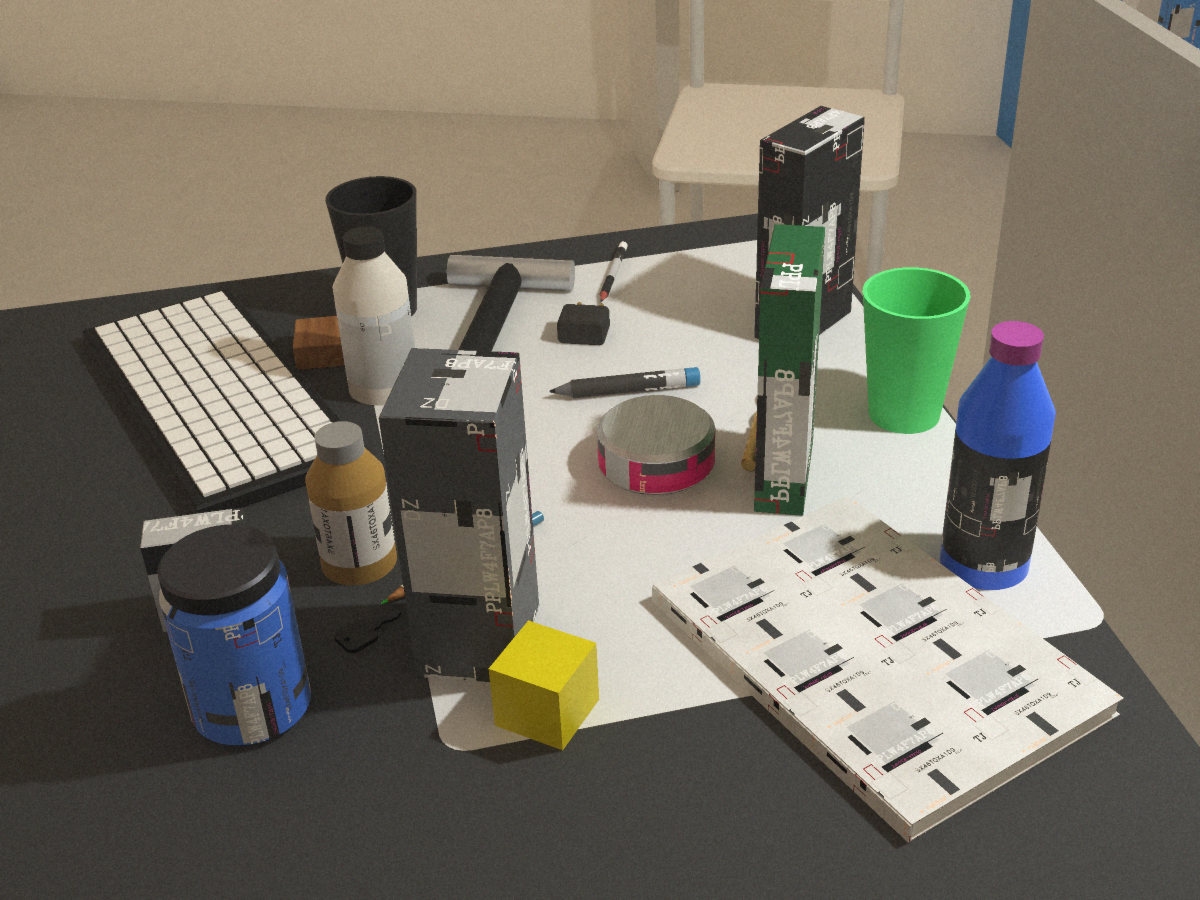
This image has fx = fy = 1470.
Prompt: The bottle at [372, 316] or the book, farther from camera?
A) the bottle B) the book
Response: A

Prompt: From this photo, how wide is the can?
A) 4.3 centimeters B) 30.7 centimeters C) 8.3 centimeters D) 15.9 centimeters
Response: C

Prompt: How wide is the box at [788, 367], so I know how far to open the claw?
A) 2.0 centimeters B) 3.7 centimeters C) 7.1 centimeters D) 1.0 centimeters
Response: B

